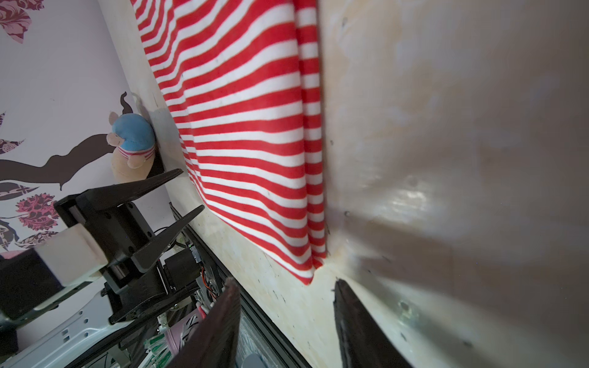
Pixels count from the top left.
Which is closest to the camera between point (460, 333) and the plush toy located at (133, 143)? point (460, 333)
